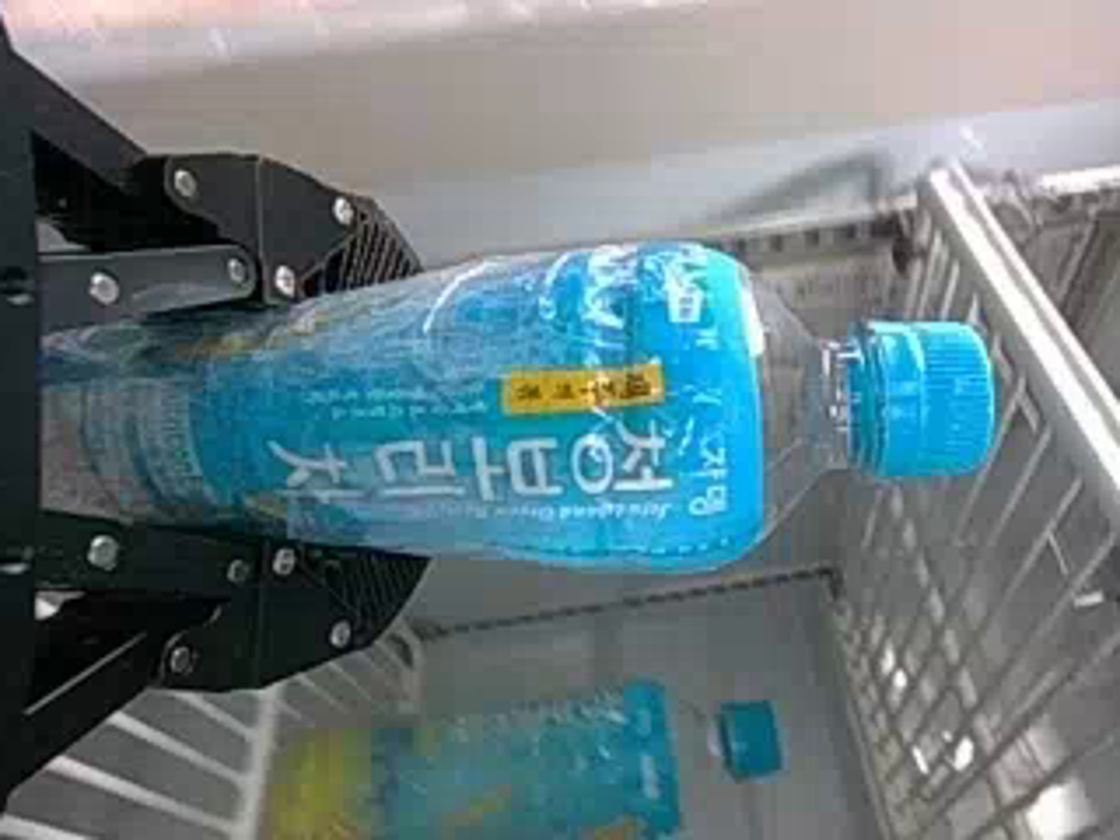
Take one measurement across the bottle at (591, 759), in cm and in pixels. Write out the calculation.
Physical size ≈ 20.3 cm
Edge pixels: (274, 759), (782, 759)
Apparent size = 782 − 274 = 508 px
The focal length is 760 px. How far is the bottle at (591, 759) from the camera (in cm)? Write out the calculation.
Depth = focal length × physical size / apparent size = 760 × 20.3 / 508 = 30.4 cm
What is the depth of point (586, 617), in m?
0.505
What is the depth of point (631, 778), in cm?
29.2
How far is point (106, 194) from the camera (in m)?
0.108
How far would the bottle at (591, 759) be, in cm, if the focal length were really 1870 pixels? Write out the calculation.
Depth = focal length × physical size / apparent size = 1870 × 20.3 / 508 = 74.7 cm
